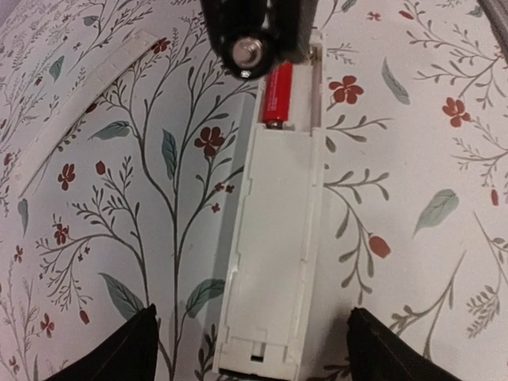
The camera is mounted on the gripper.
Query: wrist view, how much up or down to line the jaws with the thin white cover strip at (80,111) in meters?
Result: Offset is 0.067 m up.
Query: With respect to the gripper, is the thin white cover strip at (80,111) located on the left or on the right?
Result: I'd say left.
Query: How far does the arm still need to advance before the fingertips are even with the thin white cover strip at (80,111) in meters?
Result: About 0.097 m.
